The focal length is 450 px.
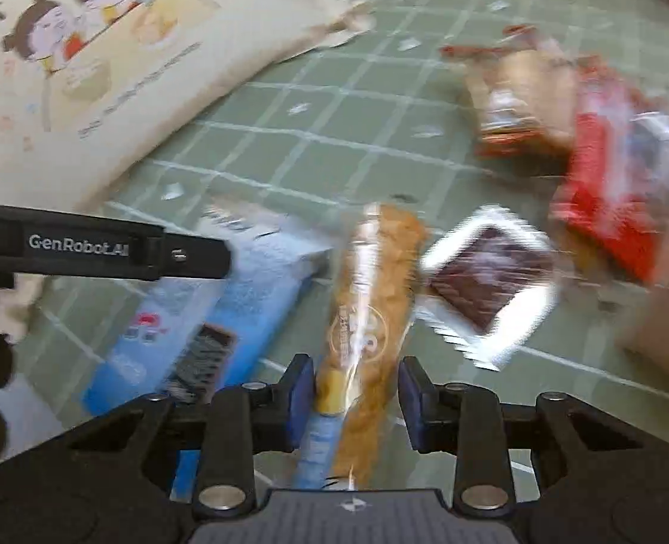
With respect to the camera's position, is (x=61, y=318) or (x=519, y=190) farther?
(x=61, y=318)

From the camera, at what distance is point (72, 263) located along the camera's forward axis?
134mm

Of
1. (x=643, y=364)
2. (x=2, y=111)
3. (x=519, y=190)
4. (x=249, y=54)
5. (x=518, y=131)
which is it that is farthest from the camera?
(x=249, y=54)

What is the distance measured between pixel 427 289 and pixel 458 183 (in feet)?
0.227

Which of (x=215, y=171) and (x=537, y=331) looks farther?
(x=215, y=171)

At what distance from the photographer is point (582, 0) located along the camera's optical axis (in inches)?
12.55

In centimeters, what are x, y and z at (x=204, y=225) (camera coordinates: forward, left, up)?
(23.7, 7.1, 2.5)

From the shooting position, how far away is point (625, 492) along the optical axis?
49 millimetres

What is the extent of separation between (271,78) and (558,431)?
0.347m

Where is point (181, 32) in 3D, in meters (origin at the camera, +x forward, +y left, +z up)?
(0.305, 0.125, 0.190)

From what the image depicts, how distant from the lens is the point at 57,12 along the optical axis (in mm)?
257

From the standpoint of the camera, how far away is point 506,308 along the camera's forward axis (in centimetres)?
19.1

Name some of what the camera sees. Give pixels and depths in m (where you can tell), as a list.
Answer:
- red packet (617, 180): 0.182 m
- chocolate wafer packet (492, 281): 0.200 m
- blue packet (223, 317): 0.205 m
- clear wrapper (369, 329)

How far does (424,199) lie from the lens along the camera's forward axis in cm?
23.6

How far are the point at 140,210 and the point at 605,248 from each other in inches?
11.44

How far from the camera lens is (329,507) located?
55mm

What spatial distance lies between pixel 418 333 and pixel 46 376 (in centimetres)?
23.5

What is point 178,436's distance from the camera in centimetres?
8.5
